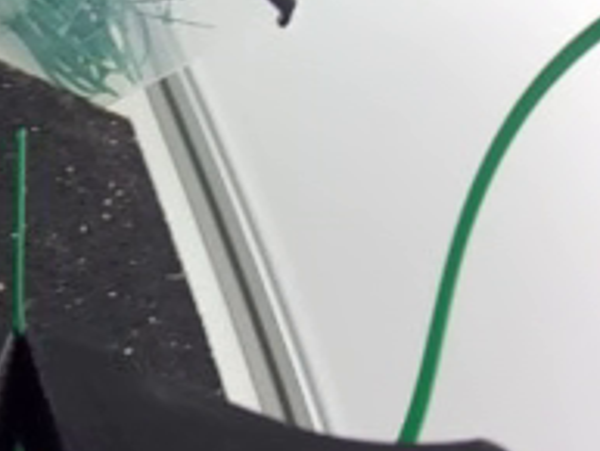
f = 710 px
Question: Work out how far point [424, 265] is from the camera's viewpoint. A rough figure will do. Say it as you would aloud.
Answer: five hundred seventy-five millimetres

Question: Where along the depth axis is point [505, 281], counting from the camera? A rough figure will do. Say it as you would aloud.
Answer: five hundred forty-nine millimetres

Question: Compute the norm of the vector from point [505, 281] to point [424, 265]. A rough figure will do. Say it as you would aloud.
Answer: seventy millimetres

Question: In three-dimensional space, how far apart are point [303, 119] and point [278, 66]? A rough figure will do. Say it as you would aloud.
Answer: fifty-eight millimetres

Question: distance camera point [278, 66]
A rough figure will do. Say it as you would aloud.
Answer: six hundred forty-eight millimetres

Question: From the viewpoint of this shot, is point [505, 191] under 400 millimetres away? (Y/N)
Answer: N

Question: Say whether point [303, 178] is located less than 1000 millimetres from the camera that shot this. (Y/N)
Answer: Y

Question: Find the distance between point [303, 119] and the camera. A rough figure will do. Say it as you would aloud.
Answer: six hundred thirty-two millimetres

